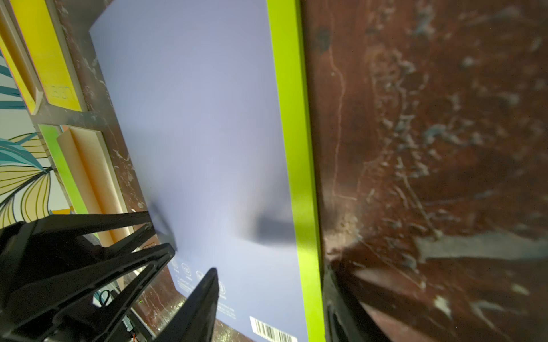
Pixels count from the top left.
Q: To touch the barcode, would the camera have to travel farther than the green strip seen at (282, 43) is from it?
A: Yes
Q: With focus locked on the green strip, does the barcode sit behind the focus or in front of the focus?
A: Behind the focus
